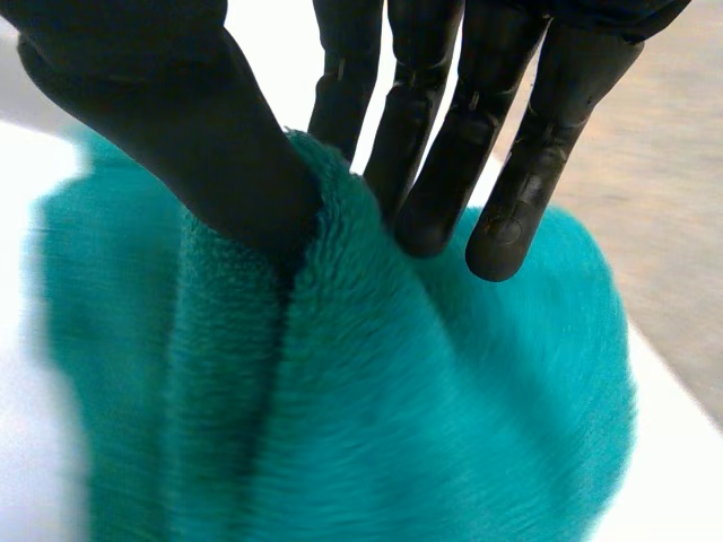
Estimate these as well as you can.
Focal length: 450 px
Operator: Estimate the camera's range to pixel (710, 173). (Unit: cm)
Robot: 56.3cm
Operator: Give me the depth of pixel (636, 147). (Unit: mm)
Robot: 633mm
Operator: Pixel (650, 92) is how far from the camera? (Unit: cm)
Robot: 62.9cm
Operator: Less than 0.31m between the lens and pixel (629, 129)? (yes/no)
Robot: no
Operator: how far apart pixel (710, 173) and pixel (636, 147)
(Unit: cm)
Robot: 10.1cm
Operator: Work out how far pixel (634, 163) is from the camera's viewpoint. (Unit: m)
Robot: 0.631m
